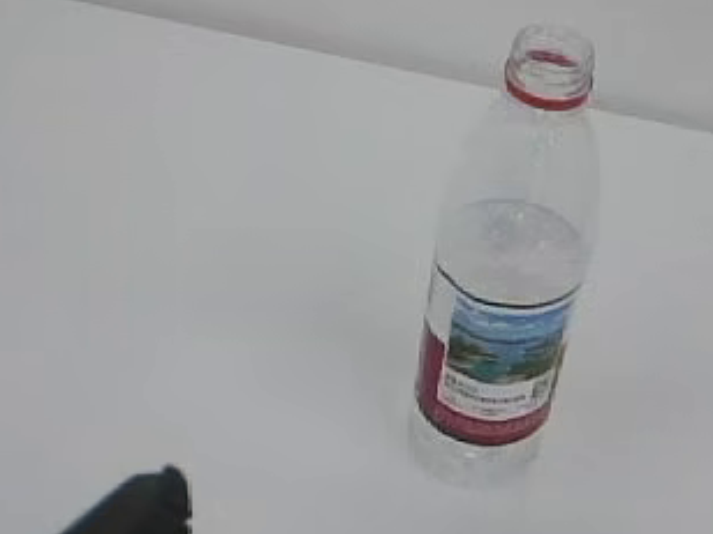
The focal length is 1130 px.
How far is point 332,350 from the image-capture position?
0.57 metres

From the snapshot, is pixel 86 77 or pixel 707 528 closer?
pixel 707 528

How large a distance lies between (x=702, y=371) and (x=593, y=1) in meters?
0.25

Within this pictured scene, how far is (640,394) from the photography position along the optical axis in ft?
1.83

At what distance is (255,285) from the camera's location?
23.51 inches

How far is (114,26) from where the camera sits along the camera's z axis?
0.75m

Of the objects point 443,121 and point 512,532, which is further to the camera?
point 443,121

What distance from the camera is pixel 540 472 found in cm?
52.1

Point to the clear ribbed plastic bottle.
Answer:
(505, 271)

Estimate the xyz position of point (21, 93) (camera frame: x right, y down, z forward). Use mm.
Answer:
(-193, -101, 694)

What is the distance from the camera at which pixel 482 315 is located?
1.425 ft

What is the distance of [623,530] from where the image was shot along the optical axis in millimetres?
502

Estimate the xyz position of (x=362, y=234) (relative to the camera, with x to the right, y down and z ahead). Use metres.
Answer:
(0.003, -0.018, 0.629)

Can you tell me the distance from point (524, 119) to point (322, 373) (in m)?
0.21

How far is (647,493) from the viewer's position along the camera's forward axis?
51.7 centimetres

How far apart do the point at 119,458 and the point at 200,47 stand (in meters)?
0.32

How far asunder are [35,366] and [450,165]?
10.27 inches
